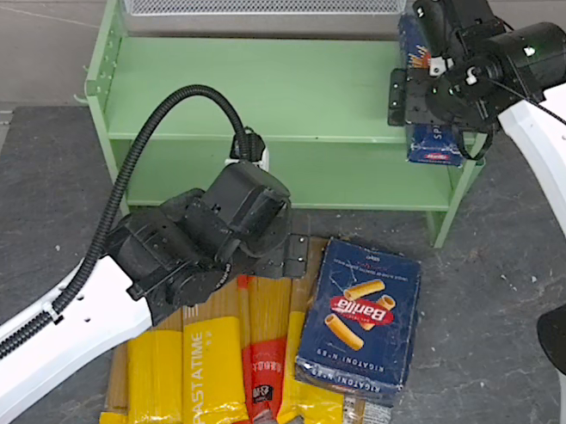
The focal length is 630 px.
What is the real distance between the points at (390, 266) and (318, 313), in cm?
13.6
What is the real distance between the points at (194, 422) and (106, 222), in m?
0.423
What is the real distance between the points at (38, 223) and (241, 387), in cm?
45.8
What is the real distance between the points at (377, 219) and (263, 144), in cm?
45.8
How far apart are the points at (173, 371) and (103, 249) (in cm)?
42.0
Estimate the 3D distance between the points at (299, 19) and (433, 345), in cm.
58.5
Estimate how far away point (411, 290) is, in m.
0.879
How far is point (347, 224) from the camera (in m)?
1.062
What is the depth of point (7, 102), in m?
1.252
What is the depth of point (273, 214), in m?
0.555
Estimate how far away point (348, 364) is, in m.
0.813
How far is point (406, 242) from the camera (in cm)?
103.8
